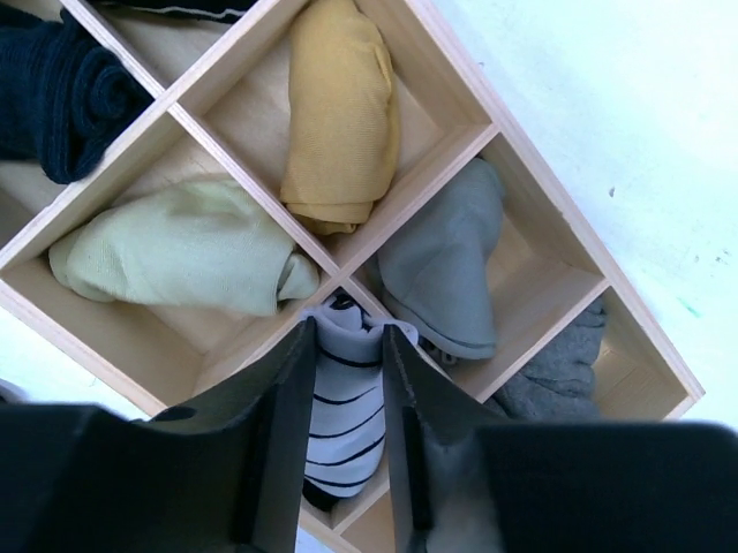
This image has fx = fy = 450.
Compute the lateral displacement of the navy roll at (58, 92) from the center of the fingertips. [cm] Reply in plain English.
The left-right offset of the navy roll at (58, 92) with respect to the end effector is 9 cm left.
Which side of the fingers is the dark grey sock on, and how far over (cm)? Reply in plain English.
Measured sideways from the fingers, the position of the dark grey sock is 9 cm right.
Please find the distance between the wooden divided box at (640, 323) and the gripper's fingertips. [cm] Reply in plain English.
Straight-line range from the fingertips to the wooden divided box: 12 cm.
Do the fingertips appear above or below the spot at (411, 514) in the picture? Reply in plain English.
The fingertips appear above the spot at (411, 514) in the picture.
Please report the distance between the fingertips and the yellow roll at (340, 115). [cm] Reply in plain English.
From the fingertips, the distance to the yellow roll at (340, 115) comes to 7 cm.
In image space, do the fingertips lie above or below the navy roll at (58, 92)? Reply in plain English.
The fingertips appear below the navy roll at (58, 92) in the photo.
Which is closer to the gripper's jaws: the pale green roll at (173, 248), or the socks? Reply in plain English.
The jaws are nearer to one of the pale green roll at (173, 248) and the socks, namely the socks.
